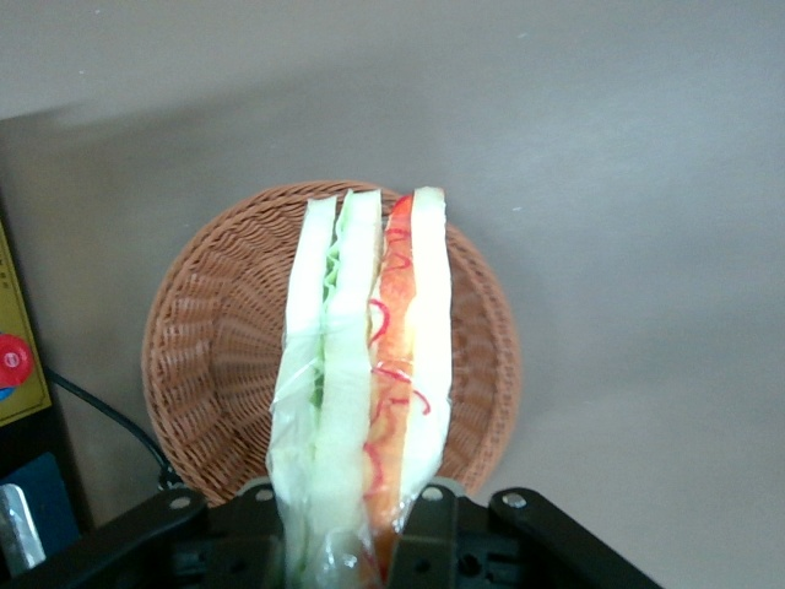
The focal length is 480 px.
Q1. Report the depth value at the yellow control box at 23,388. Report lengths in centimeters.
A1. 38.9 centimetres.

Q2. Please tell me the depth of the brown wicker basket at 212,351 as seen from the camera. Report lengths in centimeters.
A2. 40.9 centimetres.

